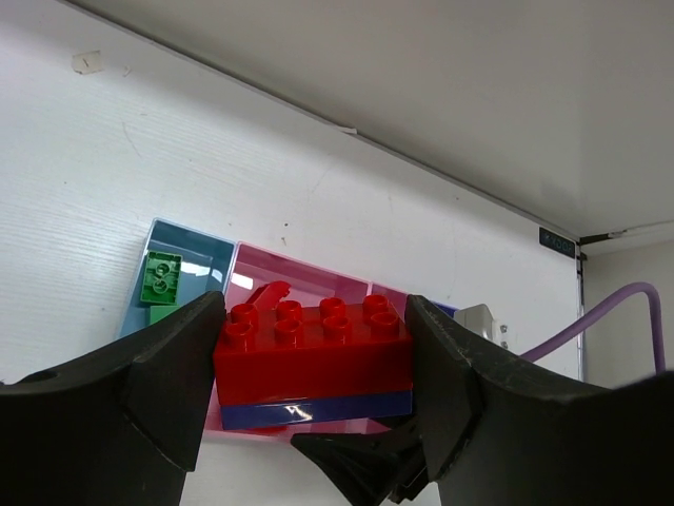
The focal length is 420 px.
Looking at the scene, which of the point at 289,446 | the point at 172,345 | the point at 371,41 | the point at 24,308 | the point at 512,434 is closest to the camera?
the point at 512,434

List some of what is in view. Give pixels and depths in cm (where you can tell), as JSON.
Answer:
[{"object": "pink bin", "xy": [326, 279], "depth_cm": 45.7}, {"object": "green brick", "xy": [161, 277], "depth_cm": 38.7}, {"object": "light-blue bin", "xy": [195, 248], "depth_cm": 40.7}, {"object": "worktop", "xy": [126, 179], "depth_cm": 40.8}, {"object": "bins", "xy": [234, 269]}, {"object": "red brick", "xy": [311, 337], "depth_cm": 13.6}]

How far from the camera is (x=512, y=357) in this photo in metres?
0.09

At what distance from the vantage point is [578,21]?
1.189 feet

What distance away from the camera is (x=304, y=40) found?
1.409 ft

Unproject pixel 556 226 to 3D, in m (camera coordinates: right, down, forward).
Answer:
(0.428, -0.058, 0.772)

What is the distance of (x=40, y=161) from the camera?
0.37 metres

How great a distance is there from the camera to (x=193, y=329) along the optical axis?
0.11 m

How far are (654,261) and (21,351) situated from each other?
953 millimetres

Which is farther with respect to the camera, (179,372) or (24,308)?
(24,308)

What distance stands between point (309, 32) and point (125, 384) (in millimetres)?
424

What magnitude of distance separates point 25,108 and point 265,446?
0.40 m

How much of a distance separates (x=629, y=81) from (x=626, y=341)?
0.54 meters

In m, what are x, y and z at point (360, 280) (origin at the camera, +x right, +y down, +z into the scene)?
(0.034, 0.025, 0.440)

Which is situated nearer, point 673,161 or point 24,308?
point 24,308

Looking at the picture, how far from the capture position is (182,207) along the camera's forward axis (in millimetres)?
431

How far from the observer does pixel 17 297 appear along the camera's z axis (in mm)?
349

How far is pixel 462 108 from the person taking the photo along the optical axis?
49.7 centimetres
